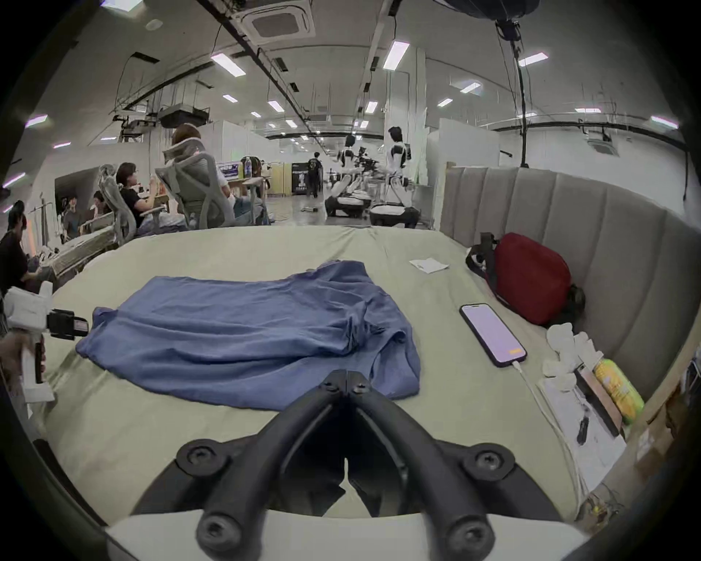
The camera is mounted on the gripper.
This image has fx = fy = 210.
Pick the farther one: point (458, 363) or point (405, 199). Point (405, 199).
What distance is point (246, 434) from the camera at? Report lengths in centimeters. 16.3 centimetres.
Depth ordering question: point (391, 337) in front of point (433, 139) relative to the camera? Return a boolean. True
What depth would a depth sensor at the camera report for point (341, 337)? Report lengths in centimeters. 29.2 centimetres.
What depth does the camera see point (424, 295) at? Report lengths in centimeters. 43.8 centimetres.
